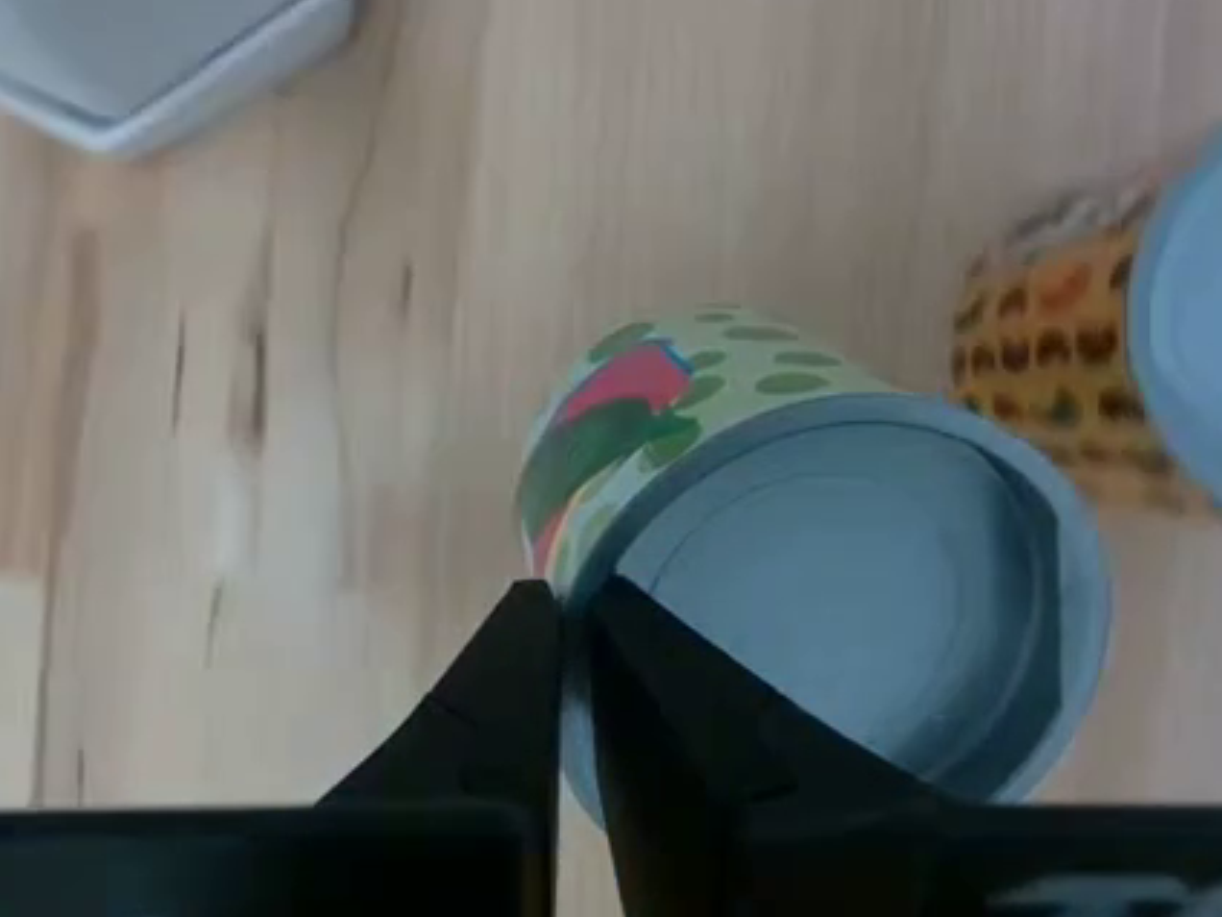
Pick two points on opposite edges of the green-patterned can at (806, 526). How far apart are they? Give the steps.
Physical size: about 7.6 cm
Endpoints: (557, 401), (1096, 671)
Apparent size = sqrt((1096 - 557)^2 + (671 - 401)^2) = 603 px
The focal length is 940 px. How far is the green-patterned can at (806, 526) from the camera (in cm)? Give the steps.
Depth = focal length * physical size / apparent size = 940 * 7.6 / 603 = 11.8 cm
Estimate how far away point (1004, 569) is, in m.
0.115
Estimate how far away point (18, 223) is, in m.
0.240
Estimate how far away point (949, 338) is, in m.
0.183
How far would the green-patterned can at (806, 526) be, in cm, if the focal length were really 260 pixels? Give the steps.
Depth = focal length * physical size / apparent size = 260 * 7.6 / 603 = 3.3 cm
